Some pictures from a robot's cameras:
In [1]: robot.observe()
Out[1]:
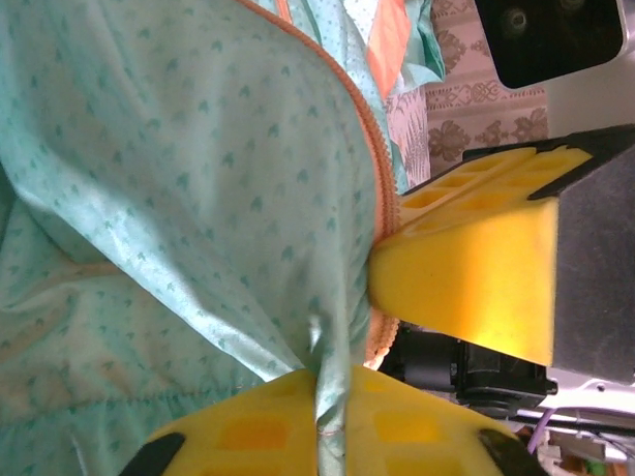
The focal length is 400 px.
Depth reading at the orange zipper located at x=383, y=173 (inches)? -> 3.6 inches
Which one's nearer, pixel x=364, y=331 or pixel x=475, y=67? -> Pixel x=364, y=331
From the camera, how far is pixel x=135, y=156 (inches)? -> 3.1 inches
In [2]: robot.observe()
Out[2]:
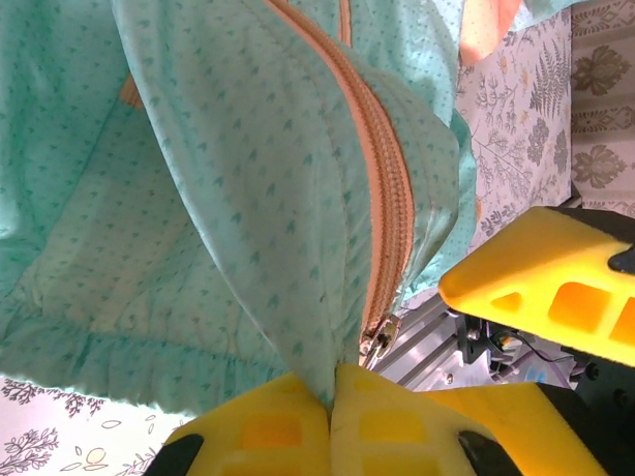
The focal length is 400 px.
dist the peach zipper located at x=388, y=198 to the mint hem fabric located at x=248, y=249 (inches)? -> 1.6 inches
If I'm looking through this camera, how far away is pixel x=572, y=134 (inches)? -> 24.4 inches
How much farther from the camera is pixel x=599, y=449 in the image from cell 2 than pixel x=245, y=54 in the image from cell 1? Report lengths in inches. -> 1.4 inches
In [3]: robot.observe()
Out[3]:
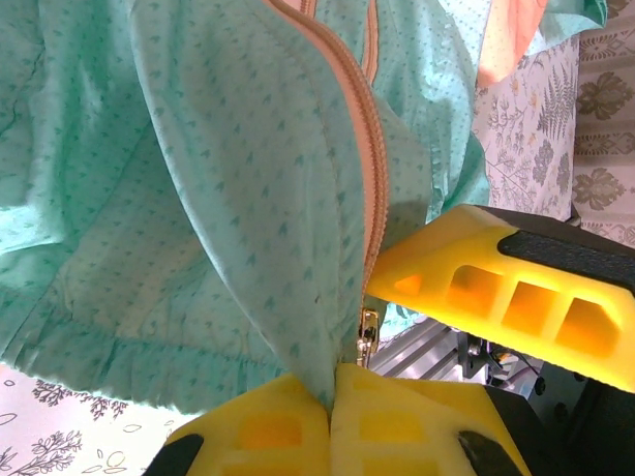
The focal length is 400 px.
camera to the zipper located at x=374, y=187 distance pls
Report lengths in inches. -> 3.9 inches
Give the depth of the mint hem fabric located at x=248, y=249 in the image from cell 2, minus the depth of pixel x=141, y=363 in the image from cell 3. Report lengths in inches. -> -3.5 inches
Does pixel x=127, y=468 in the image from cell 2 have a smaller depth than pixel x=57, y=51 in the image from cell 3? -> No
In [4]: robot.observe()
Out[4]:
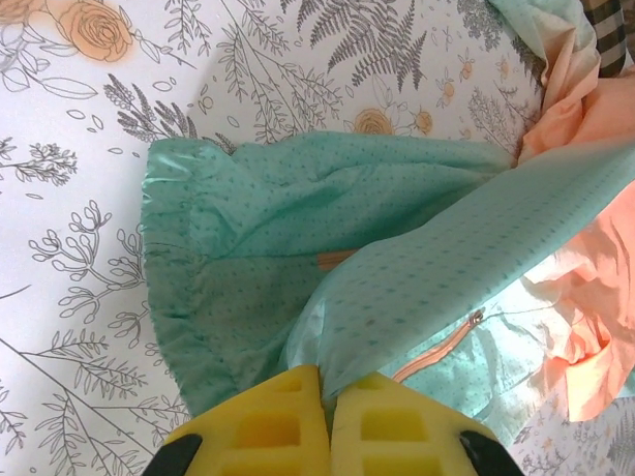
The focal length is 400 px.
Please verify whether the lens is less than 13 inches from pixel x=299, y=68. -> Yes
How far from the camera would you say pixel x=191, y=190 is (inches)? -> 7.6 inches
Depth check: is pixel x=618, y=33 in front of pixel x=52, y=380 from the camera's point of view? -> No
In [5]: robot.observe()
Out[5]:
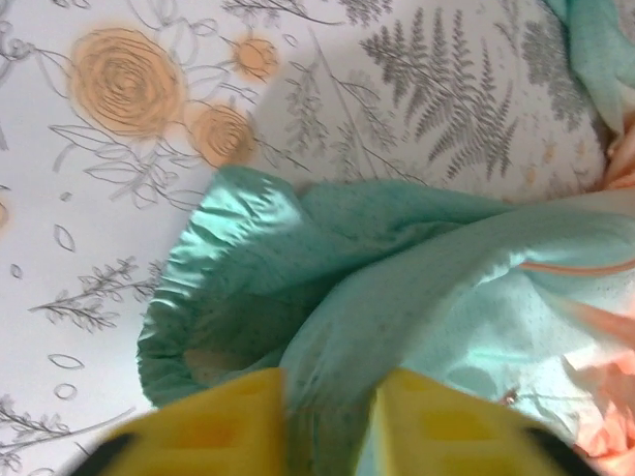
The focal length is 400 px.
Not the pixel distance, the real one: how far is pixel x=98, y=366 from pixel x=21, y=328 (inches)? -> 1.2 inches
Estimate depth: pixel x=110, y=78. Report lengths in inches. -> 5.8 inches
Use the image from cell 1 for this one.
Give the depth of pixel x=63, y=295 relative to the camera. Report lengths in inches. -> 4.8 inches
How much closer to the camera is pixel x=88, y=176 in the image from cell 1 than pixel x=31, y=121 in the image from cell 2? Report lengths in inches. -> 2.5 inches
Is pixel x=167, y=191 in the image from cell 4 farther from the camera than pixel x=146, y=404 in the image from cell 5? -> Yes
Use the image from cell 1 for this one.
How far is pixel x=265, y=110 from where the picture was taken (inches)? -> 3.2 inches
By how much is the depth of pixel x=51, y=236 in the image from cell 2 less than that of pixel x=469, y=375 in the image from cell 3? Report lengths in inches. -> 9.8 inches
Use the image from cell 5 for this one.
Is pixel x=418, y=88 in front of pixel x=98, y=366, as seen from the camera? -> No
